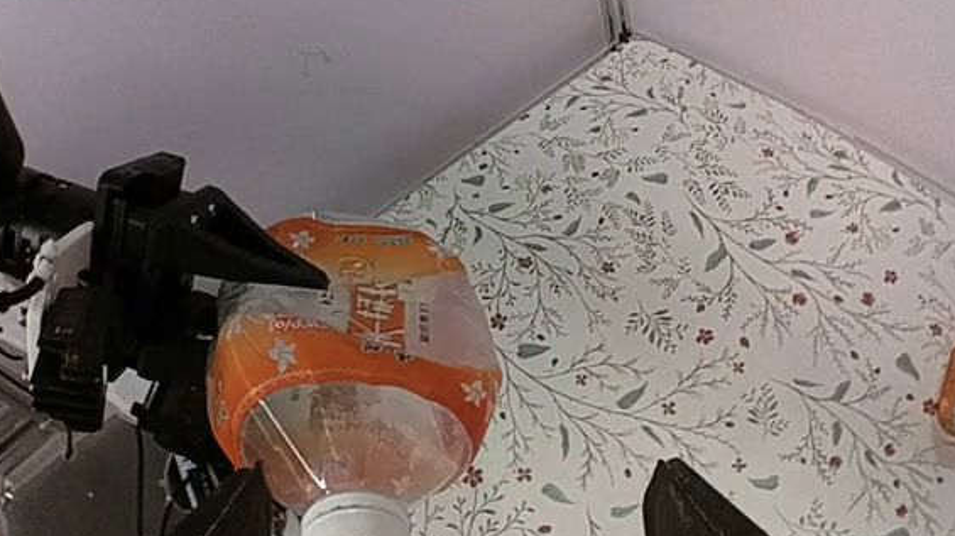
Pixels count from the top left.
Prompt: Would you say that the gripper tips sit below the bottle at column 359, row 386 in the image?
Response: Yes.

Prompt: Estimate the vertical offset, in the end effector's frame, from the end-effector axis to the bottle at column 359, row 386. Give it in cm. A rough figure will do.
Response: 4 cm down.

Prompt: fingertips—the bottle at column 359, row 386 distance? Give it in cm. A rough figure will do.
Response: 9 cm.

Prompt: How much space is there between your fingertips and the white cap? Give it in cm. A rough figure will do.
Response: 5 cm.

